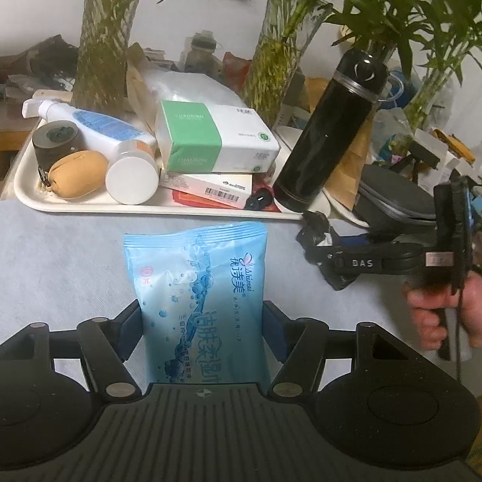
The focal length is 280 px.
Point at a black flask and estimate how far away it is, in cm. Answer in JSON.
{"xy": [350, 96], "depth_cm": 26.5}
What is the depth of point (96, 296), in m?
0.224
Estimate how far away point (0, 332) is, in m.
0.175
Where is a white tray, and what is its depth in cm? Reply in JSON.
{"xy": [29, 190], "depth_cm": 26.4}
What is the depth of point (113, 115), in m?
0.359
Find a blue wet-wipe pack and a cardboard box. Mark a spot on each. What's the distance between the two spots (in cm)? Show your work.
Blue wet-wipe pack: at (198, 282), depth ~ 13.5 cm
Cardboard box: at (232, 190), depth ~ 32.6 cm
Offset across the image ~ 8.7 cm
Depth offset = 32.6 - 13.5 = 19.1 cm
Distance = sqrt(offset across the image**2 + depth offset**2) = sqrt(8.7**2 + 19.1**2) = 21.0 cm
